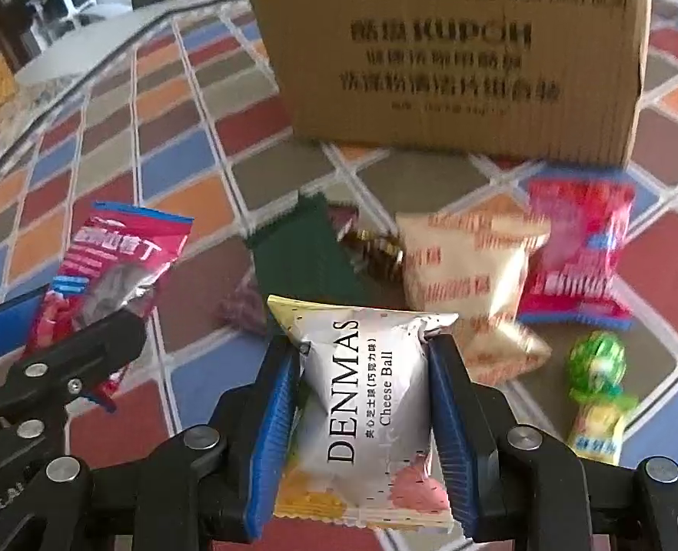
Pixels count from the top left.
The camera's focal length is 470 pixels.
Please report the distance between the lens and the surface at [635, 295]. (Unit: mm)
=> 200
Report the depth difference of the surface at [230, 77] with respect to the surface at [367, 362]. (Unit: mm)
=> 355
Say the depth of the surface at [452, 358]. (Unit: mm)
=> 101
Determine the distance from the surface at [367, 362] to the surface at [452, 358]. (Unit: mm)
=> 19
How far is the surface at [230, 77] from the surface at [64, 363] in mm?
=> 416
distance from camera to the surface at [64, 363] in mm?
=> 115
I want to know how far the surface at [493, 405] is from the camera. (Unit: mm)
=> 87
